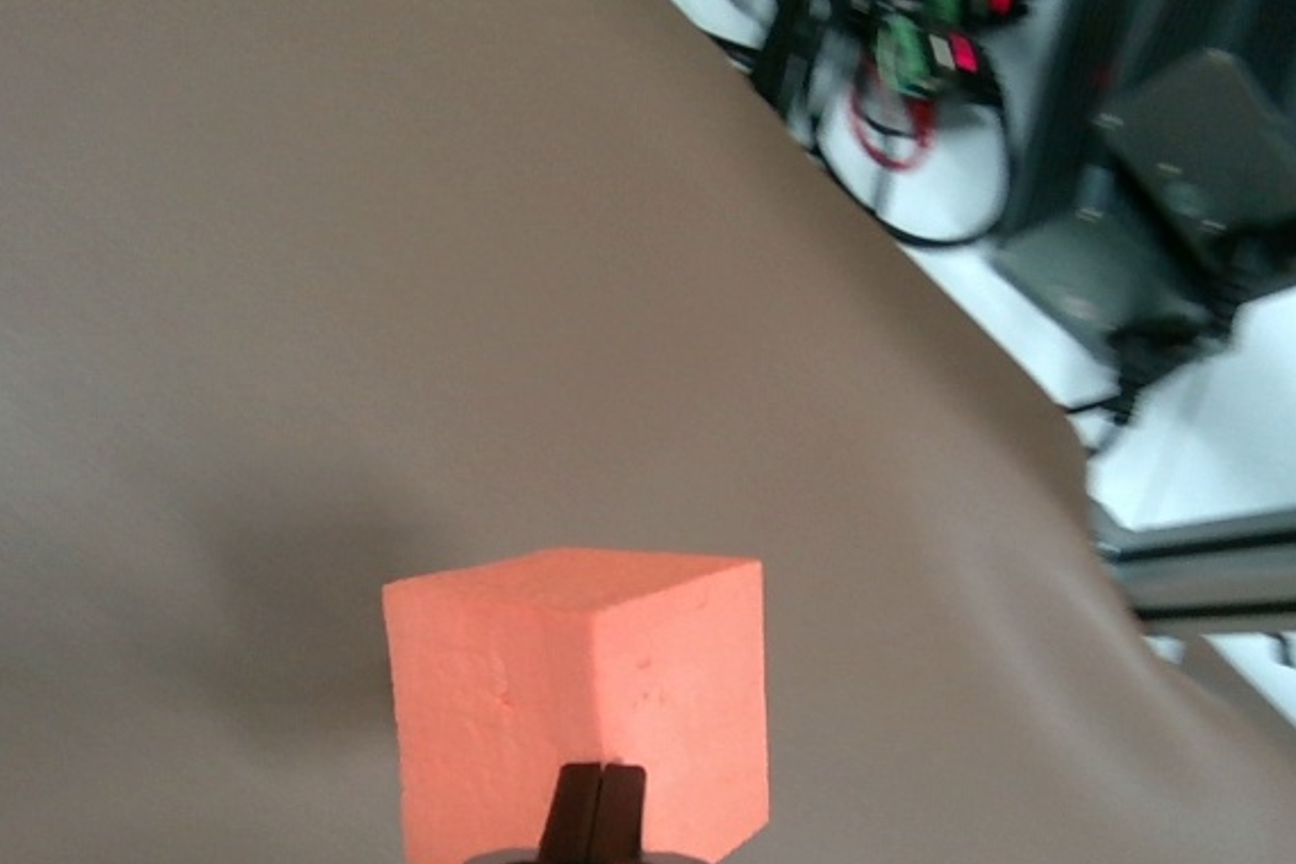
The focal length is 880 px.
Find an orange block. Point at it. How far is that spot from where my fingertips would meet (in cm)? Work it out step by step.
Where the fingertips would meet: pixel (602, 854), depth ≈ 16.4 cm
Orange block: pixel (571, 708), depth ≈ 16.1 cm
Forward = object depth − fingertip depth = 16.1 − 16.4 = -0.3 cm
Right of the fingertips ≈ -0.5 cm
Down from the fingertips ≈ -2.8 cm
Total distance = √(forward² + right² + down²) = √((-0.3)² + (-0.5)² + (-2.8)²) = 2.9 cm
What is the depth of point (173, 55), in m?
0.257
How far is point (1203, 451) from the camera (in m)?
0.476
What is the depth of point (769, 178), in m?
0.358
